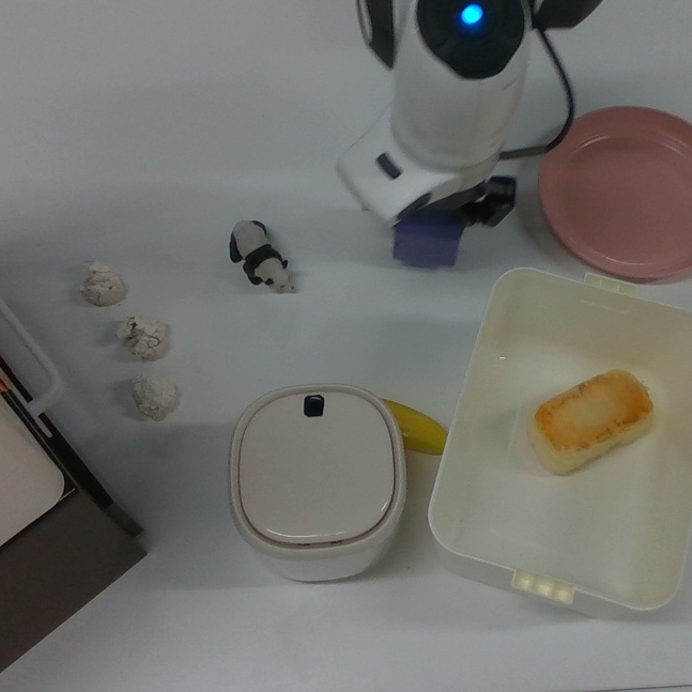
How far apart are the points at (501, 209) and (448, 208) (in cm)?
6.9
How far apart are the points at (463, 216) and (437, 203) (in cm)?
7.8
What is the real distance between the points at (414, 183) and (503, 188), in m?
0.146
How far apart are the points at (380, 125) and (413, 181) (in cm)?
5.0
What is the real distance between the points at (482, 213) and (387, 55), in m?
0.245
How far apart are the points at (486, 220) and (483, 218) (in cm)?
0.4
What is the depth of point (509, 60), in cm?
58.3
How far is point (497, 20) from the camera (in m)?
0.578
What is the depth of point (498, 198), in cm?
82.6
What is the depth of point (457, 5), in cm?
57.7
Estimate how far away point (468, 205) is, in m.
0.873
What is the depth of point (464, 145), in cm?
65.9
